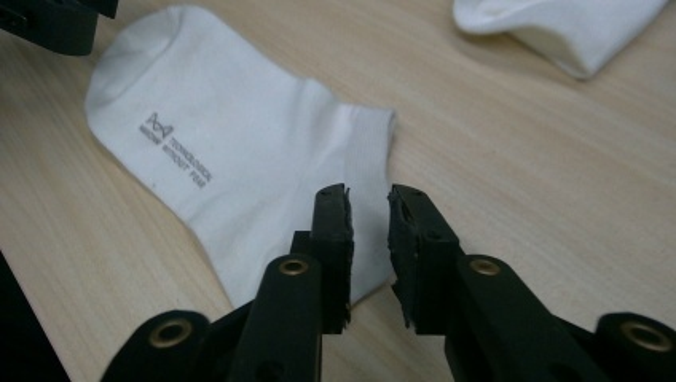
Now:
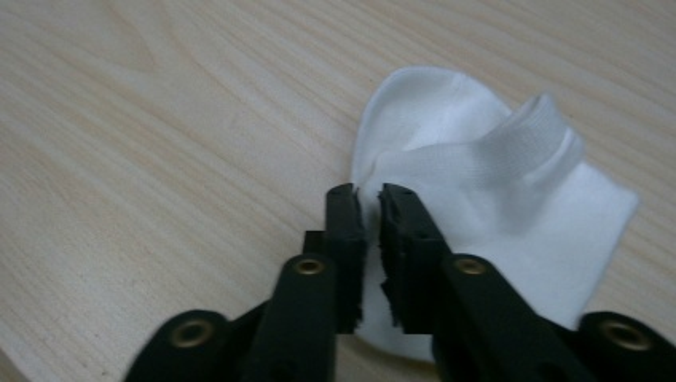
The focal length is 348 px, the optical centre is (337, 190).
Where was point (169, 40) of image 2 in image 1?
out of view
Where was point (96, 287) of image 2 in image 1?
[308, 30]
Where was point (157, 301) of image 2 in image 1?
[345, 35]
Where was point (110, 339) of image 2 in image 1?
[319, 51]
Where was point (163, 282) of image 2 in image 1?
[348, 27]
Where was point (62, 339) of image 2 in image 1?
[291, 51]
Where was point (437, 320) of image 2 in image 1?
on the gripper
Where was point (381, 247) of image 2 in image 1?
on the gripper
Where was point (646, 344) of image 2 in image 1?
on the gripper
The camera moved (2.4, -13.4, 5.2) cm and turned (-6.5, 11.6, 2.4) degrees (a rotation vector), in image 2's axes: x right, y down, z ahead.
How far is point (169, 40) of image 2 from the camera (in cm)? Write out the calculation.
In image 1: out of view, so can't triangulate
Depth ≈ 14.6 cm
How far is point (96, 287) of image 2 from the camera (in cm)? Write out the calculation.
In image 1: (308, 30)
Lens distortion: small
Corrected for the turn = (308, 30) rotated by (6.5, -11.6, -2.4) degrees = (222, -26)
Disparity in y = -26 − 287 = -313 px
Pixels from centre = -26 − 190 = -216 px
Depth = (focal length × move down − pixels from centre × move ahead) ÷ disparity = (348 × (-13.4) − (-216) × 5.2) ÷ (-313) = (-4663.2 − (-1123.2)) ÷ (-313) = -3540 ÷ (-313) = 11.3 cm
